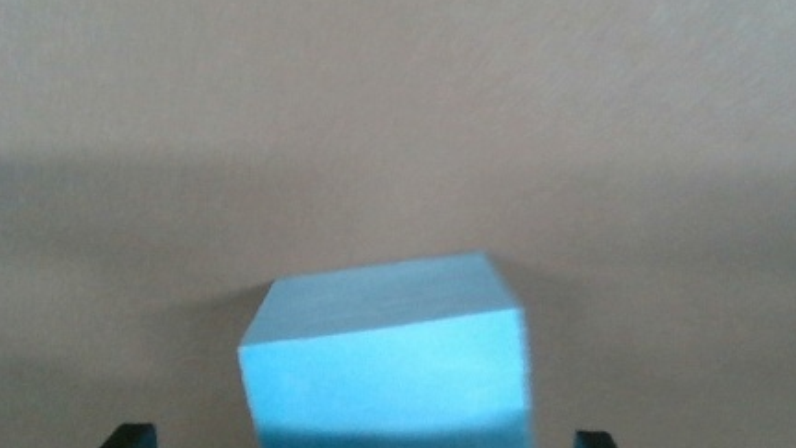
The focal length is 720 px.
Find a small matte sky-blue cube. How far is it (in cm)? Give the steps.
Position in the image: (387, 371)
Edges: (259, 438), (529, 399)
Apparent size = sqrt((529 - 259)**2 + (438 - 399)**2) = 273 px
Real size ~ 5.7 cm
Depth = focal length * real size / apparent size = 720 * 5.7 / 273 = 15.0 cm
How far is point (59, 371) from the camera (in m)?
0.20
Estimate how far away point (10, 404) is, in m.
0.20
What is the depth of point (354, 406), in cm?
14.7
